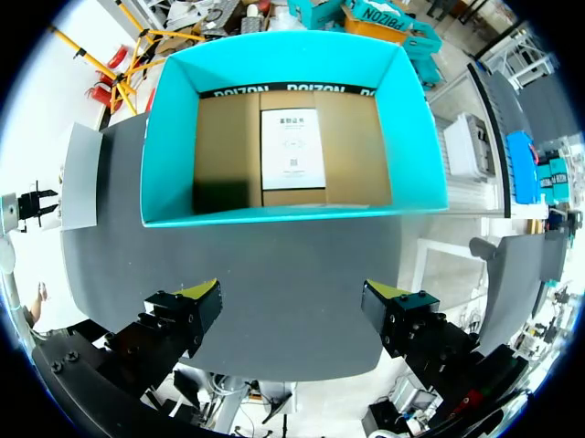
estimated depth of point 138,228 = 0.345 metres
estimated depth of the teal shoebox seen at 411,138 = 0.253 metres
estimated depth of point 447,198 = 0.196 metres
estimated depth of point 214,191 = 0.345 metres
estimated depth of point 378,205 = 0.346 metres
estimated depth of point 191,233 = 0.347 metres
